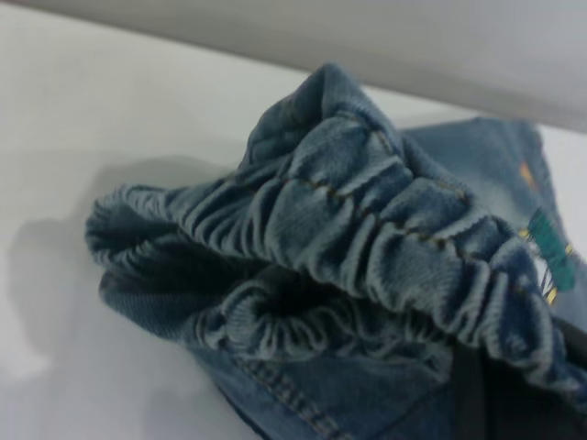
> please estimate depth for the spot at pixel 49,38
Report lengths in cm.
25.9
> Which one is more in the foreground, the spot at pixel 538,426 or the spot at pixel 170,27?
spot at pixel 538,426
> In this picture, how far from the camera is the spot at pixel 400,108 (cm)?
43.5
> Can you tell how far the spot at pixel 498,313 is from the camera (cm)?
11.4
